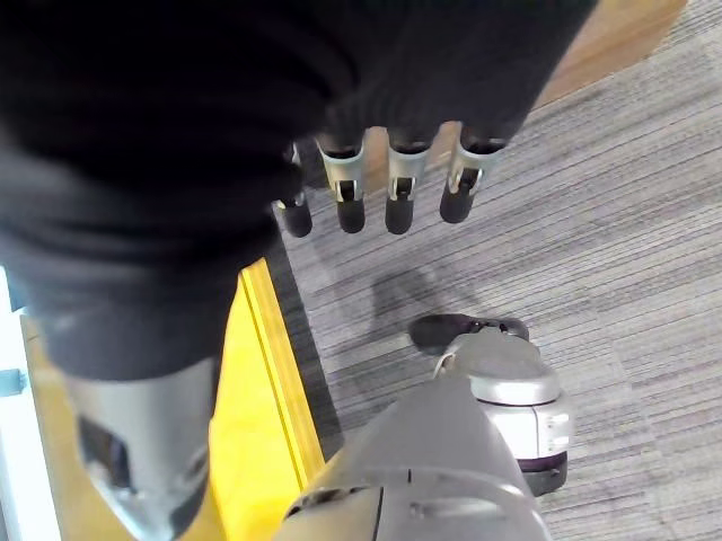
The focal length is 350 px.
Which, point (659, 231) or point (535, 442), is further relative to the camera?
point (659, 231)

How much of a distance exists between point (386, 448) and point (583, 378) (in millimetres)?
514

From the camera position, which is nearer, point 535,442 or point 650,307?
point 535,442

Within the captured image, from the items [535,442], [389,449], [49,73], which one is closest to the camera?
[49,73]

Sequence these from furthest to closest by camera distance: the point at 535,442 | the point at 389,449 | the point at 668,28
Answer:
the point at 668,28
the point at 535,442
the point at 389,449

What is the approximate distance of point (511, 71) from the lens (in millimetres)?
84

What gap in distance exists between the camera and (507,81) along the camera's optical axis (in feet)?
0.287

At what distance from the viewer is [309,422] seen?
49.1 cm

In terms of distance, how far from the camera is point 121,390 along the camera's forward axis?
0.062m

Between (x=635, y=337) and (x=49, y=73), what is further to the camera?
(x=635, y=337)

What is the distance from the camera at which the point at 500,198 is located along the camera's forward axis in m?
0.599

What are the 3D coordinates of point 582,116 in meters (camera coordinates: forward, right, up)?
(0.568, 0.377, 0.272)

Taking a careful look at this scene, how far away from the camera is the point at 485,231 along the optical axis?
1.982 feet

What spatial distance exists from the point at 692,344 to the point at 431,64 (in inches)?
26.30

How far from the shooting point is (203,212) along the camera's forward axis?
2.28 inches

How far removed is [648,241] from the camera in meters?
0.542

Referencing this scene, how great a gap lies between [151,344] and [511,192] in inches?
25.17

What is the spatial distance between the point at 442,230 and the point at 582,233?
0.693ft

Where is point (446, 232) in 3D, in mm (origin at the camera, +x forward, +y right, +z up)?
(622, 178, 97)

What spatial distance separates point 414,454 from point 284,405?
12.26 inches

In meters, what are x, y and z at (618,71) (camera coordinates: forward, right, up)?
(0.555, 0.427, 0.338)

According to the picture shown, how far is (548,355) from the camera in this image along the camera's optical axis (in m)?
0.569

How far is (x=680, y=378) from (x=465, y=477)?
0.571 m
